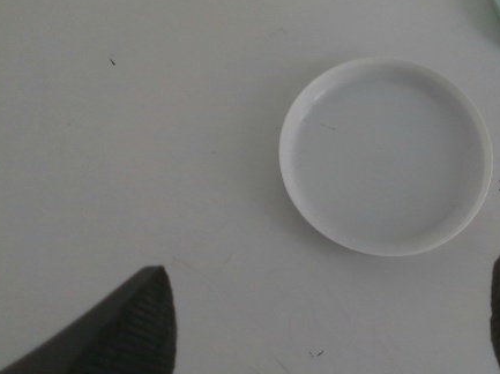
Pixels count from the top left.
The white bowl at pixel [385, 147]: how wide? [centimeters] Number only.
18.3

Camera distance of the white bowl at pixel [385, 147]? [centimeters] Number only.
48.8

